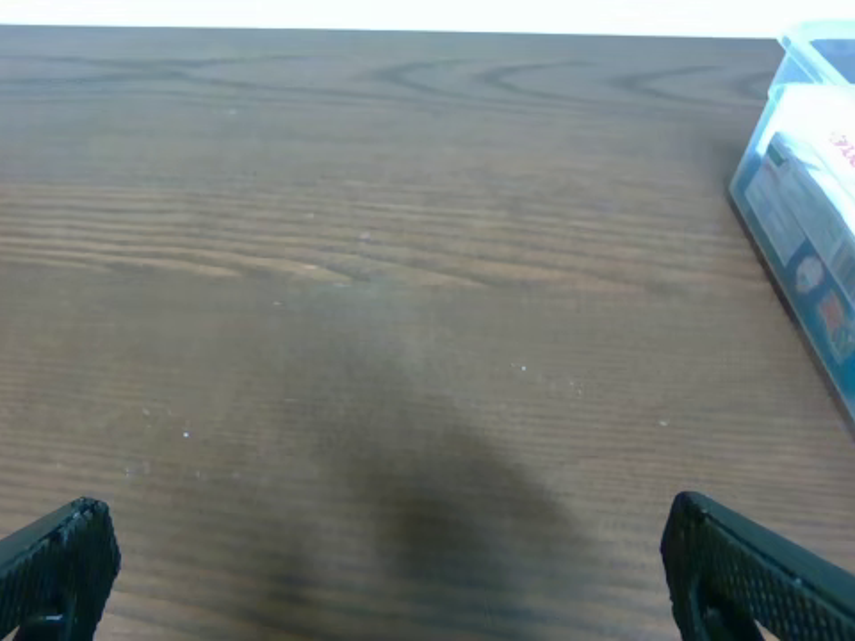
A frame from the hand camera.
Operator: how far forward must the claw go to be level with the box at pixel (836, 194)
A: 20.2 cm B: 13.5 cm
Robot: A
Operator: How far must I translate sideways so my jaws align with the box?
A: left 22.0 cm B: right 22.0 cm
Robot: B
